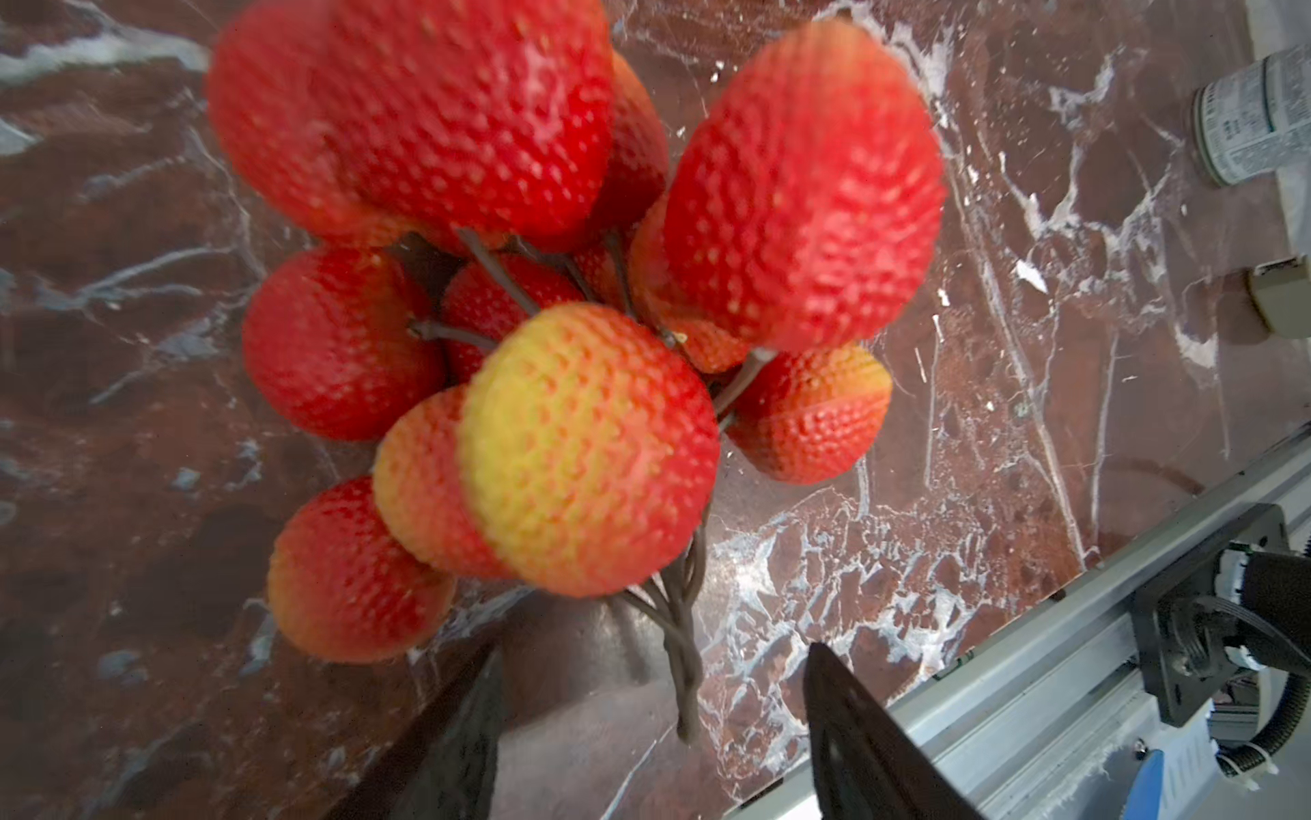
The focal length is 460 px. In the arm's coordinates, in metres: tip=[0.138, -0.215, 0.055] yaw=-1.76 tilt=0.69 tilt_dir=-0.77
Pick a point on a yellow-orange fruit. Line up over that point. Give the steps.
Yellow-orange fruit: at (589, 434)
Where the gripper would land: (581, 602)
Gap right in the picture ≈ -0.025 m
Gap up in the picture ≈ 0.044 m
Picture right, in the arm's axes = (cos(yaw), sin(yaw)) = (cos(-1.76), sin(-1.76)) = (-0.188, -0.982)
Picture up, in the arm's axes = (-sin(yaw), cos(yaw)) = (0.982, -0.188)
Move = gap right · picture right + gap up · picture up = -0.025 · (-0.188, -0.982) + 0.044 · (0.982, -0.188) = (0.048, 0.016) m
Target = tip + move = (0.138, -0.215) + (0.048, 0.016) = (0.186, -0.199) m
Length of the move = √(0.048² + 0.016²) = 0.051 m
Lined up to begin with (within 0.02 m)? 0.051 ≥ 0.02, so no
